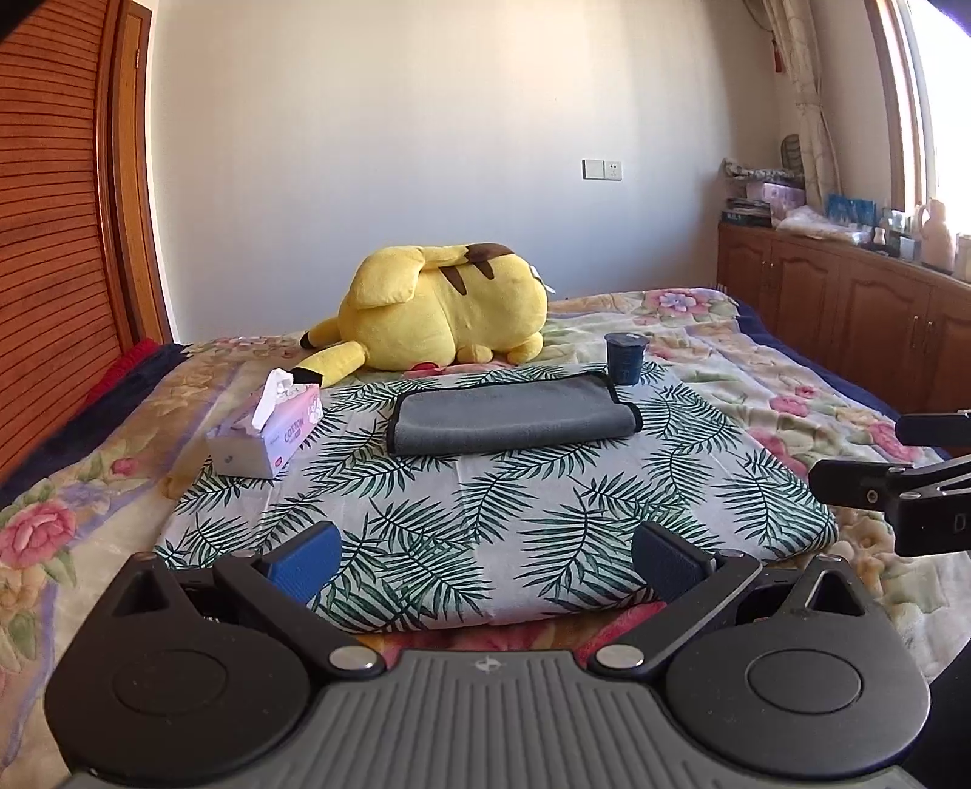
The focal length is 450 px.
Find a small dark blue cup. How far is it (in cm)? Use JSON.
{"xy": [625, 358], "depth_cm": 62.2}
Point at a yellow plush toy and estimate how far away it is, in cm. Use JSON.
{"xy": [443, 310], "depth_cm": 76.1}
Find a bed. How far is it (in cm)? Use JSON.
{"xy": [789, 377], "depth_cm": 69.2}
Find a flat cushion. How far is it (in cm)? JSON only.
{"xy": [511, 417], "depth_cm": 52.8}
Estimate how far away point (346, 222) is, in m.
1.55
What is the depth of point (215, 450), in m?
0.44
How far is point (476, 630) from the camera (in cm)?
28.8
